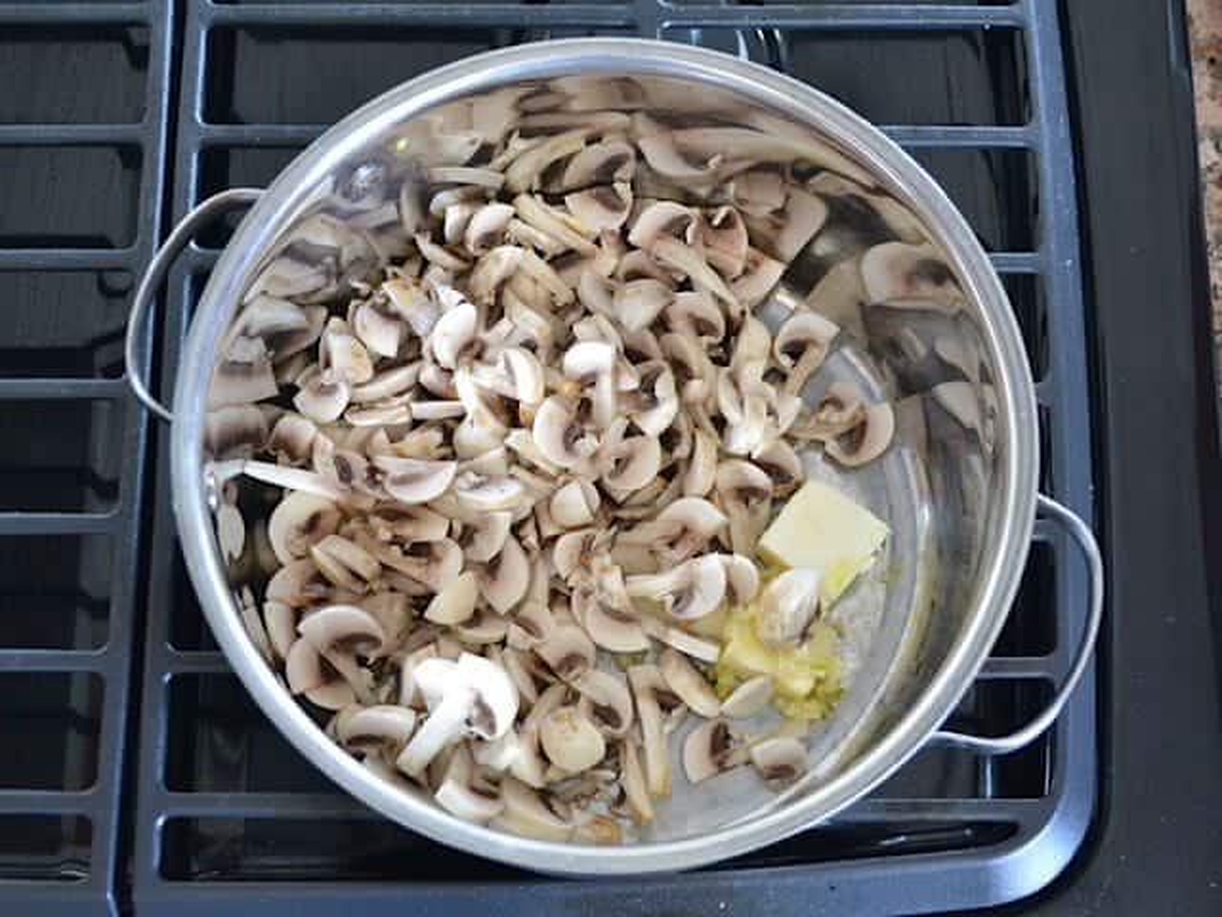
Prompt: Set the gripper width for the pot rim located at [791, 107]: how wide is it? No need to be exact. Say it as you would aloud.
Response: twenty-seven centimetres

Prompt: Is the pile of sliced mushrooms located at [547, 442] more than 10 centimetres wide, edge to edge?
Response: yes

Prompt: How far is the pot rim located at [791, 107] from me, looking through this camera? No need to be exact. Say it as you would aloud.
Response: seventy-eight centimetres

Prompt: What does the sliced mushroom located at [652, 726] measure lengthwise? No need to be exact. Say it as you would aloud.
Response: four centimetres

